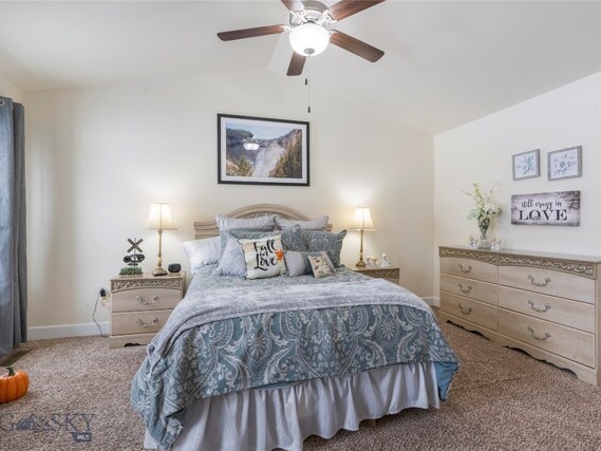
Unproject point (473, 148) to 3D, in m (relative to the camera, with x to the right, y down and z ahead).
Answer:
(2.04, -0.90, 3.81)

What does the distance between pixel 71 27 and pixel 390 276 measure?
3.61 metres

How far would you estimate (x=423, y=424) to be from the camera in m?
1.84

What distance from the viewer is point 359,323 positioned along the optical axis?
69.8 inches

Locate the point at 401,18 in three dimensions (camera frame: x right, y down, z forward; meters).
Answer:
(0.78, -1.60, 2.51)

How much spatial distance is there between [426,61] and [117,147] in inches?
124

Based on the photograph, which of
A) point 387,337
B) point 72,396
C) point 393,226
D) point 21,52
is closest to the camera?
point 387,337

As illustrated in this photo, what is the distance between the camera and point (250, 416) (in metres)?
1.62

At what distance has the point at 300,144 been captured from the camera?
12.9ft

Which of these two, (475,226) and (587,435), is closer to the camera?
(587,435)

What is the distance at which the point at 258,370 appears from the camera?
158cm

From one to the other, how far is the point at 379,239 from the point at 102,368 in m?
3.21

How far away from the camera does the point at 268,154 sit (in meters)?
3.83

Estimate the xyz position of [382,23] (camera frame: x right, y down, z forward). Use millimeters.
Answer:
(664, -1622, 2619)

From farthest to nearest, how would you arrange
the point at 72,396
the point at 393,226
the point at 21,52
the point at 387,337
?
the point at 393,226, the point at 21,52, the point at 72,396, the point at 387,337

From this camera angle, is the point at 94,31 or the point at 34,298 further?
the point at 34,298

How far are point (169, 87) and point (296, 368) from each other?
10.7ft

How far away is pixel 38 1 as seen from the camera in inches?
82.7

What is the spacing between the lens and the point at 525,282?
9.09ft

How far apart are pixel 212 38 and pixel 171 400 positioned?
114 inches

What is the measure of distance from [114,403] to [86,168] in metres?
2.35

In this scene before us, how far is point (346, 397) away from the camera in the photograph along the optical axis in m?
1.75

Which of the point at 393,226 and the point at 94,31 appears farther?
the point at 393,226
